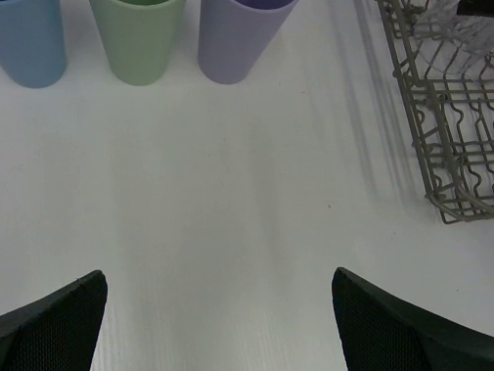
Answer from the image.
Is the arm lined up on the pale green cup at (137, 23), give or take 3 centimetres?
No.
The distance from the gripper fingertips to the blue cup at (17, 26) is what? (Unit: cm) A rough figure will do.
About 27 centimetres.
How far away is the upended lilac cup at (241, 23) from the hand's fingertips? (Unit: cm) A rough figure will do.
26 centimetres away.
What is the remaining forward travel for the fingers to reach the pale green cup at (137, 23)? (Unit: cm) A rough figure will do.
23 centimetres from the fingertips.
